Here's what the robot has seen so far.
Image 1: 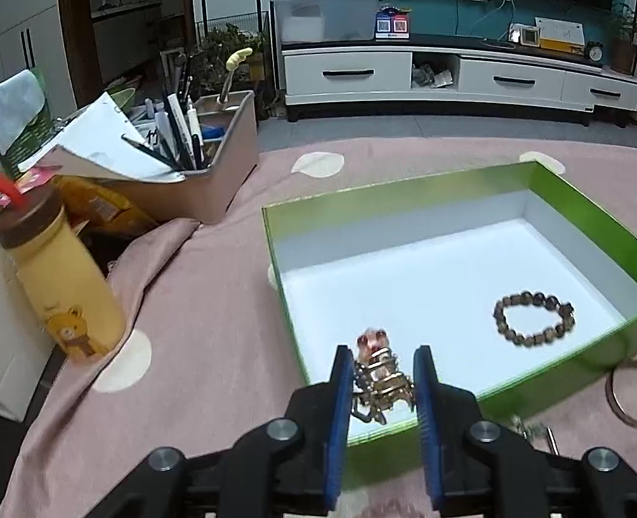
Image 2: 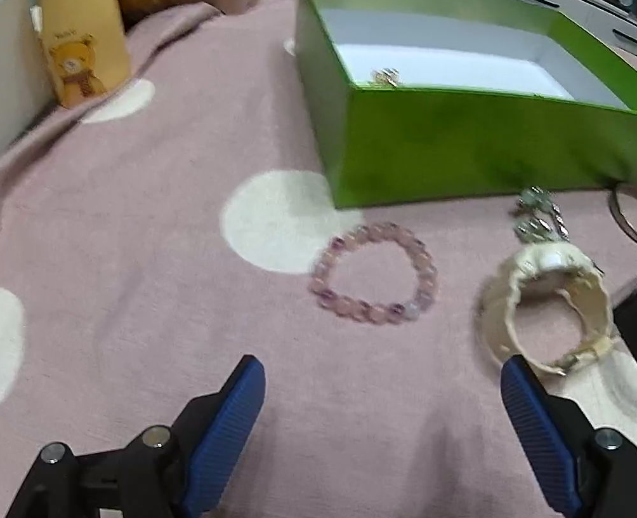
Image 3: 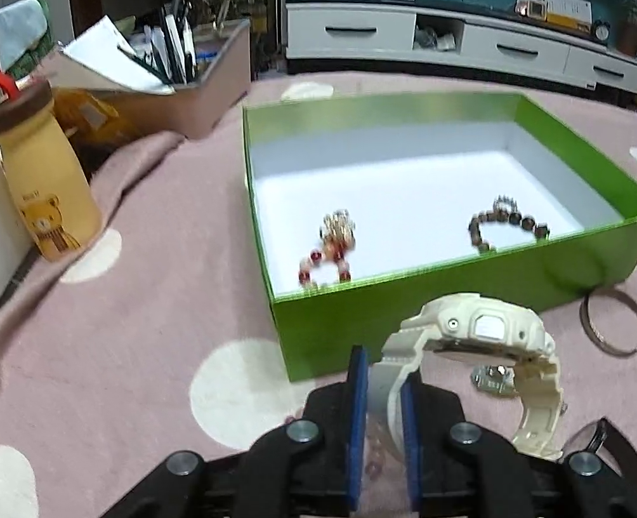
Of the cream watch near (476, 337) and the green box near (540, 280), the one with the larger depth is the green box.
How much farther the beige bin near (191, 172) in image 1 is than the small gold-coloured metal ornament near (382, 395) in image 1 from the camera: 26.7 centimeters.
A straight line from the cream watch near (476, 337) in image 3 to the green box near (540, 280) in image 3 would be 12.8 centimeters long.
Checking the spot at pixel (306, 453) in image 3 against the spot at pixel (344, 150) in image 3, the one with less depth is the spot at pixel (306, 453) in image 3.
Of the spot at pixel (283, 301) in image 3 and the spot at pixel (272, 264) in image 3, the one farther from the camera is the spot at pixel (272, 264) in image 3.
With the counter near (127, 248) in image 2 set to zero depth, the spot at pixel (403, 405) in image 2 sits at -3.8 centimeters.
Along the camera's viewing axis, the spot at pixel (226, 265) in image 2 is 18.0 centimeters out.
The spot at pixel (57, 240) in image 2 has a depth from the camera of 18.4 centimeters.
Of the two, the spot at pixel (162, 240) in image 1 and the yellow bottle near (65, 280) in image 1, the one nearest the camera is the yellow bottle near (65, 280) in image 1.
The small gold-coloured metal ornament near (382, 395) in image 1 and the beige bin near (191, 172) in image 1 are 33.4 centimeters apart.
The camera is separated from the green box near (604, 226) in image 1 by 26.8 centimeters.
